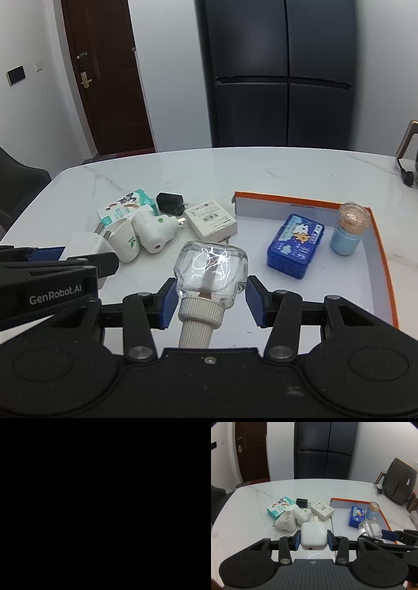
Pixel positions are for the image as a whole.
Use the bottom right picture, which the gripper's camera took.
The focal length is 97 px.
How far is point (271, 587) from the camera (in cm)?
3.5
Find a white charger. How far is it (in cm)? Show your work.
Pixel: (313, 535)
Edge pixels: (314, 521), (314, 550)
Size in the image = 550 - 521 = 29 px
Physical size ≈ 4.1 cm
Depth = focal length * physical size / size in the image = 97 * 4.1 / 29 = 13.7 cm
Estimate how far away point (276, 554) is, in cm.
23.7
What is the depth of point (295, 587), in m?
0.037
